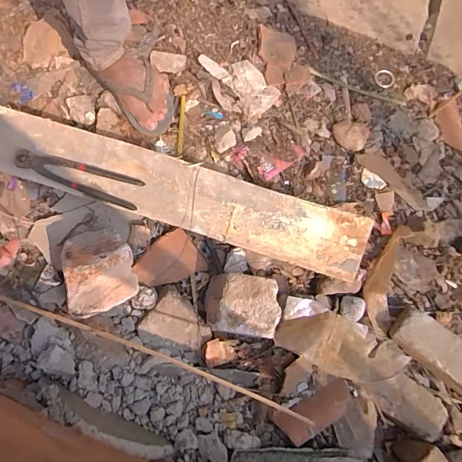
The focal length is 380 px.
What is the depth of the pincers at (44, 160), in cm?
68.6
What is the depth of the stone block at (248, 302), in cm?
67.3
